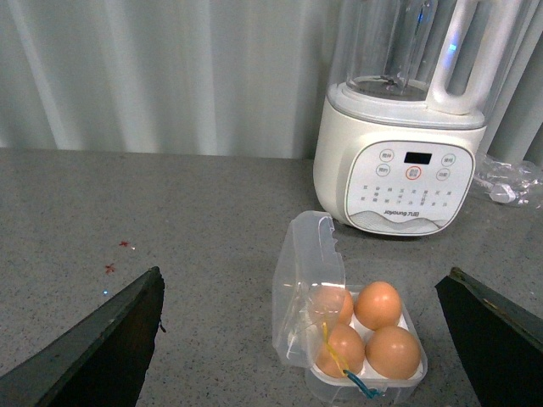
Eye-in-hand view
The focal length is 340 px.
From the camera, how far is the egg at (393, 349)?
10.9 in
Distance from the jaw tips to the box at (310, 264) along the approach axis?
4.1 in
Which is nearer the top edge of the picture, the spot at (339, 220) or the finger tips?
the spot at (339, 220)
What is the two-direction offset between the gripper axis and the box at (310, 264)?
right 0.7 in and down 3.1 in
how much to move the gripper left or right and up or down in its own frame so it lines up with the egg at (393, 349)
right 3.6 in and down 6.7 in
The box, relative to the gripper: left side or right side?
right
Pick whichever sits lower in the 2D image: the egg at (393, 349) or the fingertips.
the egg at (393, 349)
